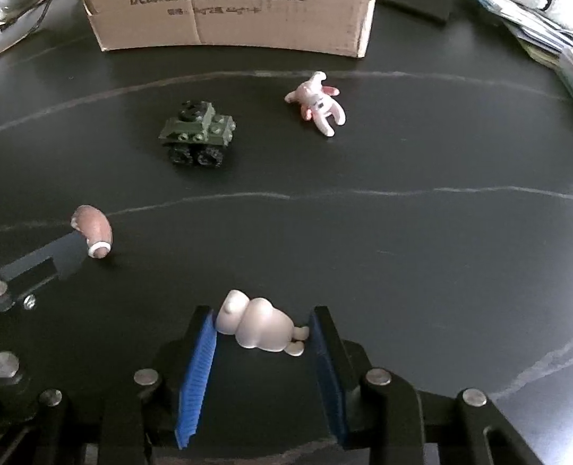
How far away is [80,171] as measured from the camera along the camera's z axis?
17.2 centimetres

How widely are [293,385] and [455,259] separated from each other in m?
0.099

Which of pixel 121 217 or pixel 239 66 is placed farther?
pixel 239 66

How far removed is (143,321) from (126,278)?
0.024 metres

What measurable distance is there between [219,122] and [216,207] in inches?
1.78

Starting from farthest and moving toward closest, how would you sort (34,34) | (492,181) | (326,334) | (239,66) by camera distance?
(34,34)
(239,66)
(492,181)
(326,334)

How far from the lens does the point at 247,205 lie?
0.162 meters

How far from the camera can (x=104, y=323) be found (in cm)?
13.2

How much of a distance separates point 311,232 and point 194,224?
5.7 centimetres

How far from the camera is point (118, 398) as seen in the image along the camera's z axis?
65 millimetres

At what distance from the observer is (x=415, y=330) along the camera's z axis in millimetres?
133

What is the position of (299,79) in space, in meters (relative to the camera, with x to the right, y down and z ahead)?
(0.010, -0.106, 0.208)

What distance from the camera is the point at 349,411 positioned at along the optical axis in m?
0.070

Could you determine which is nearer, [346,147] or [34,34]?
[346,147]

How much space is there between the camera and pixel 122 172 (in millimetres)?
171

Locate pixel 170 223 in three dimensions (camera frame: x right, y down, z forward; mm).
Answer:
(-58, -4, 156)

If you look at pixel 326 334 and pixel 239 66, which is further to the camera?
pixel 239 66

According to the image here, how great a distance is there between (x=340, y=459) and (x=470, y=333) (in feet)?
0.267

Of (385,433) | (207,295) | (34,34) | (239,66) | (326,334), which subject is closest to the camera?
(385,433)

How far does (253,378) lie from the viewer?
12.4cm

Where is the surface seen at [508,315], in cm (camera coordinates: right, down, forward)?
(11.4, 4.2, 13.4)

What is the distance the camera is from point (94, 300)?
0.137 metres

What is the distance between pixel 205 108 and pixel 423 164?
0.125 meters
